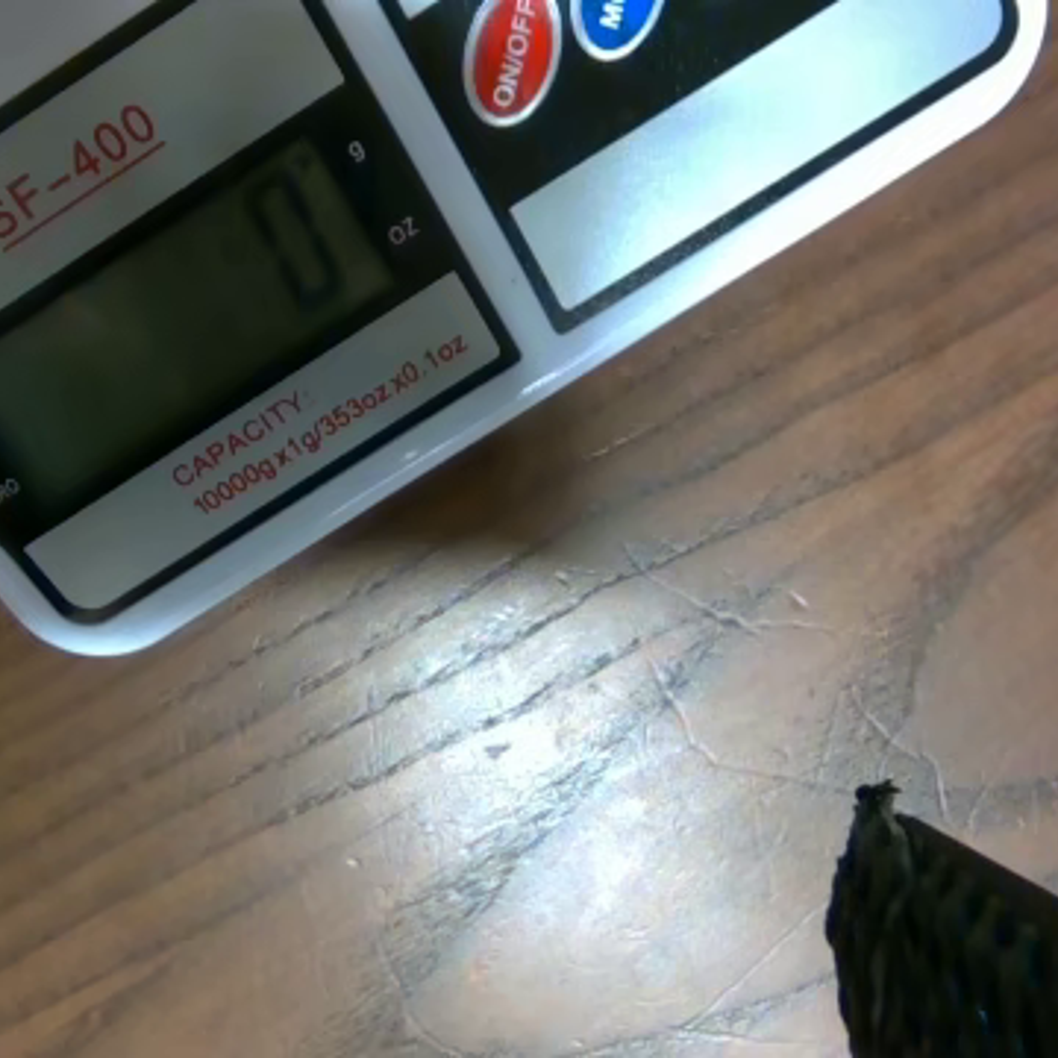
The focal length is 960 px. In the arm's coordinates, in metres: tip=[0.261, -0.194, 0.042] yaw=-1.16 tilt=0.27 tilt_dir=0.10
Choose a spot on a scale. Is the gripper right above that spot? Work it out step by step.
Scale: pixel (174, 254)
Going straight down, the gripper lands at: (363, 680)
Gap right in the picture ≈ -0.023 m
Gap up in the picture ≈ 0.061 m
Picture right, in the arm's axes = (cos(yaw), sin(yaw)) = (cos(-1.16), sin(-1.16)) = (0.399, -0.917)
Picture up, in the arm's axes = (-sin(yaw), cos(yaw)) = (0.917, 0.399)
Move = gap right × picture right + gap up × picture up = -0.023 × (0.399, -0.917) + 0.061 × (0.917, 0.399) = (0.047, 0.045) m
Goal = tip + move = (0.261, -0.194) + (0.047, 0.045) = (0.308, -0.149) m
Length of the move = √(0.047² + 0.045²) = 0.065 m
Lined up (within 0.02 m)? 0.065 ≥ 0.02, so no
